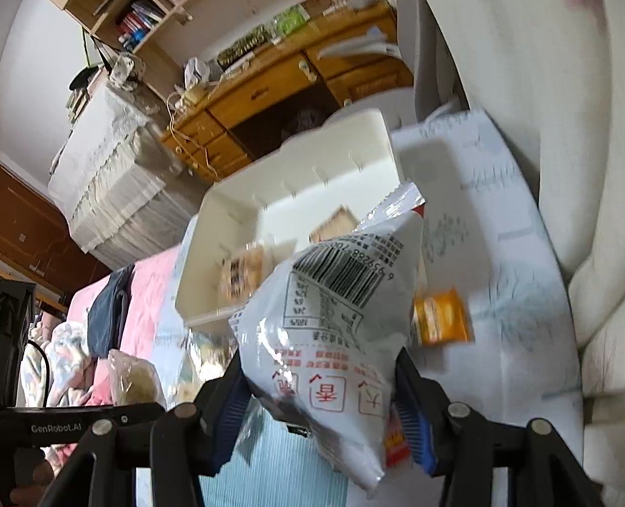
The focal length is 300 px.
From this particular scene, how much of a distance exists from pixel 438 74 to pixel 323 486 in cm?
65.1

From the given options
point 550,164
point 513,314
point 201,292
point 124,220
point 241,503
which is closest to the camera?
point 550,164

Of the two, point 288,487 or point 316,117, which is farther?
point 316,117

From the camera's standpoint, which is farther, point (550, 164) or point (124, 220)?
point (124, 220)

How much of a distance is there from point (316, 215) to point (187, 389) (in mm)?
310

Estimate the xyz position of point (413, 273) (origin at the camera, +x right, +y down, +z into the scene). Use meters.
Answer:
(0.038, 0.007, 0.108)

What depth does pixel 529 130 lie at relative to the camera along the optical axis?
285 mm

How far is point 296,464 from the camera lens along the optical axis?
0.863ft

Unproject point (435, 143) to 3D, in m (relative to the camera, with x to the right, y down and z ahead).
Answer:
(0.176, -0.162, 0.386)

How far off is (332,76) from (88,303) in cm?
171.1

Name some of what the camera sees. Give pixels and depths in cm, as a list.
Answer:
- white crinkly packet (335, 329): 9.0 cm

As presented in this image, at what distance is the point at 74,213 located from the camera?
1.82 meters

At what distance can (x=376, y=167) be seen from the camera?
16.52 inches

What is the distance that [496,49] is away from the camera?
233mm

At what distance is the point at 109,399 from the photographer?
681mm

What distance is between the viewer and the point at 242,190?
18.97 inches

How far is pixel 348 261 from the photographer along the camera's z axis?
10.2cm

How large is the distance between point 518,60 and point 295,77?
933 millimetres
